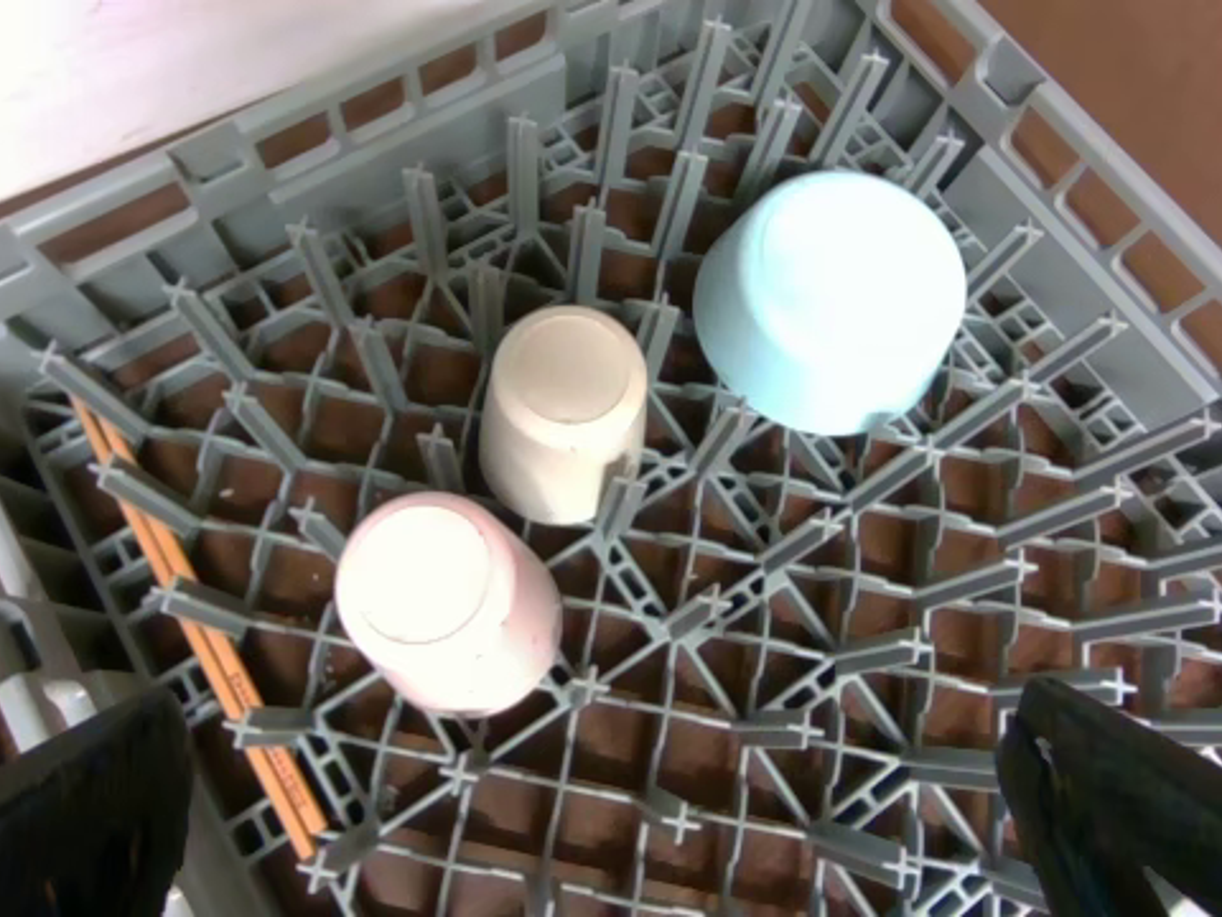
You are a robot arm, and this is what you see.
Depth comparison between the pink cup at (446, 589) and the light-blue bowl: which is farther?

The more distant is the light-blue bowl.

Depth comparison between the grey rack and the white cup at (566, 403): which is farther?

The more distant is the grey rack.

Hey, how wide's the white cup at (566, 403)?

Just about 5.9 cm.

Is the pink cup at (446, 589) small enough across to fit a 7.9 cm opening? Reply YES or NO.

YES

